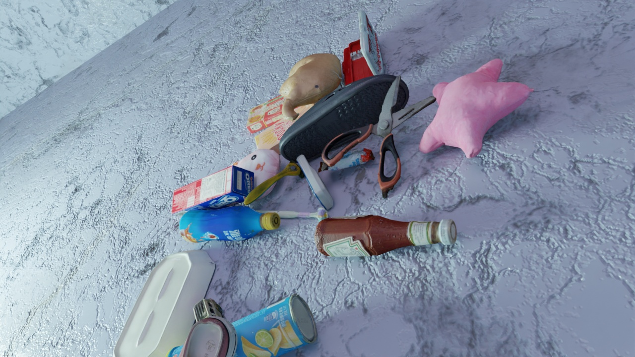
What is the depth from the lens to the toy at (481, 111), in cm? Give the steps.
Opposite edges: (501, 60), (420, 151)
True size parallel to the image plane ≈ 19.1 cm
Size in pixels = √((501 − 420)² + (151 − 60)²) = 122 px
Focal length ≈ 460 px
Distance = focal length × true size ÷ size in pixels = 460 × 19.1 ÷ 122 = 72.0 cm
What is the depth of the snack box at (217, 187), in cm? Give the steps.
Opposite edges: (171, 205), (253, 179)
True size parallel to the image plane ≈ 17.2 cm
Size in pixels = √((253 − 171)² + (205 − 179)²) = 86 px
Distance = focal length × true size ÷ size in pixels = 460 × 17.2 ÷ 86 = 92.0 cm
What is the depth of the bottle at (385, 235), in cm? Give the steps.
Opposite edges: (314, 235), (457, 235)
True size parallel to the image plane ≈ 20.4 cm
Size in pixels = 457 − 314 = 143 px
Distance = focal length × true size ÷ size in pixels = 460 × 20.4 ÷ 143 = 65.6 cm
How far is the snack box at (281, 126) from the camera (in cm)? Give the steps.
Opposite edges: (255, 143), (313, 104)
True size parallel to the image plane ≈ 15.3 cm
Size in pixels = √((313 − 255)² + (143 − 104)²) = 70 px
Distance = focal length × true size ÷ size in pixels = 460 × 15.3 ÷ 70 = 100.5 cm
